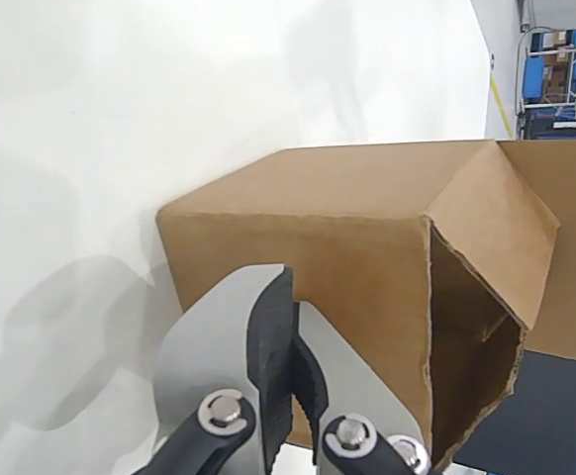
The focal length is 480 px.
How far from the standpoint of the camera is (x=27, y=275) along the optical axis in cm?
10.7

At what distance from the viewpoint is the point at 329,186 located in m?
0.14

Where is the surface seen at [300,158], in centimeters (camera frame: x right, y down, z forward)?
(0.4, -2.8, 17.5)

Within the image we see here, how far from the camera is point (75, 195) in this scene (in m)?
0.12

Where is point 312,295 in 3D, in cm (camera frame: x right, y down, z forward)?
(0.7, 1.6, 12.8)

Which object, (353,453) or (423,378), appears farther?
(423,378)

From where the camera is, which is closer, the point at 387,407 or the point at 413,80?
the point at 387,407

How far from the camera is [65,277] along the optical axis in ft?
0.38

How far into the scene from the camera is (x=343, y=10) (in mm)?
245

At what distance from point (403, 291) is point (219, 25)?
109 millimetres

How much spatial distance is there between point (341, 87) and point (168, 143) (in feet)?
0.42

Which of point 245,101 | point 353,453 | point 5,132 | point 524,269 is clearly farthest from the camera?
point 245,101

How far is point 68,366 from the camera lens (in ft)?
0.38

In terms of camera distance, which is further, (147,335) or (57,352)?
(147,335)

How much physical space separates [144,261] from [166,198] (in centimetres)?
2.1

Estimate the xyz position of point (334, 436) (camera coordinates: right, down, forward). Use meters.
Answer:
(0.009, 0.036, 0.082)

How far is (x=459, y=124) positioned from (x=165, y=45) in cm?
40.2

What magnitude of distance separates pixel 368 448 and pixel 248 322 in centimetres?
3.4

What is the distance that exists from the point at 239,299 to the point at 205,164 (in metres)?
0.07

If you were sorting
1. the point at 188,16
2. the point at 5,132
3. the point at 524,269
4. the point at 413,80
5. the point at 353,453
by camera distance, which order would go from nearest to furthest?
the point at 353,453 → the point at 5,132 → the point at 524,269 → the point at 188,16 → the point at 413,80

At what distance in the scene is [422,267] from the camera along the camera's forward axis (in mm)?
112

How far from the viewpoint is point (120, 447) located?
12.9 centimetres

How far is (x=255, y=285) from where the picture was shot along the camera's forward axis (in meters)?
0.11
